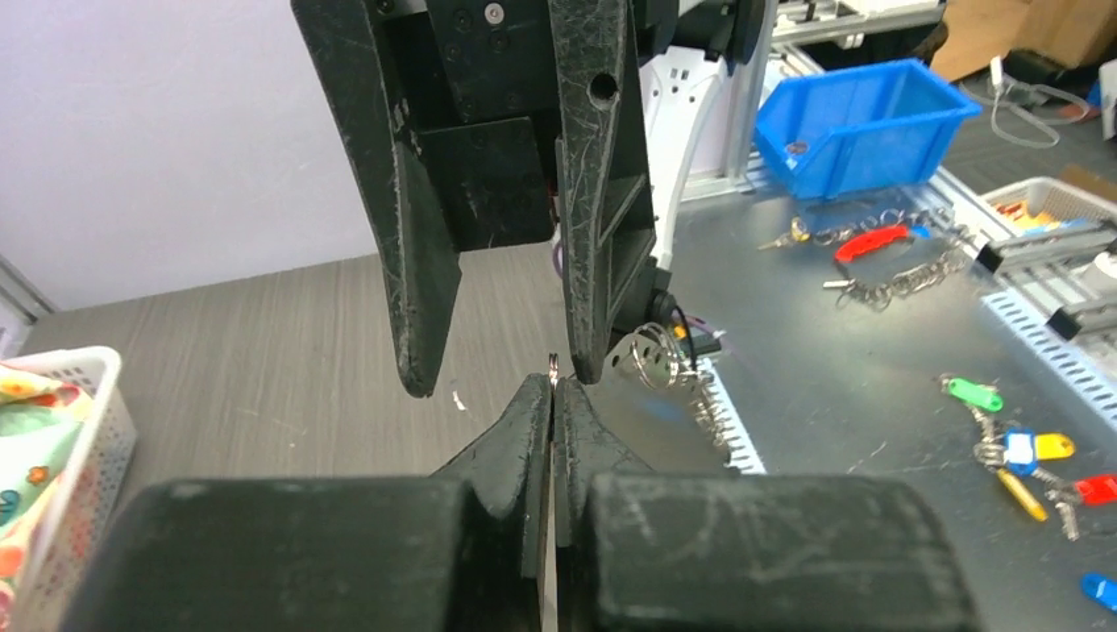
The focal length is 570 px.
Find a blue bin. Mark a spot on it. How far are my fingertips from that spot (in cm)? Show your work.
Where the fingertips would meet: at (548, 387), depth ≈ 14.9 cm
Blue bin: at (873, 154), depth ≈ 76.1 cm
Forward = object depth − fingertip depth = 76.1 − 14.9 = 61.2 cm
Right of the fingertips ≈ 42.8 cm
Down from the fingertips ≈ -24.0 cm
Total distance = √(forward² + right² + down²) = √(61.2² + 42.8² + (-24.0)²) = 78.4 cm
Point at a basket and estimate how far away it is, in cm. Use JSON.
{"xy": [87, 368], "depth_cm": 56.3}
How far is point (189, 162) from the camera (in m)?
0.691
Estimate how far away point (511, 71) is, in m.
0.177
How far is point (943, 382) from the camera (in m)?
0.587
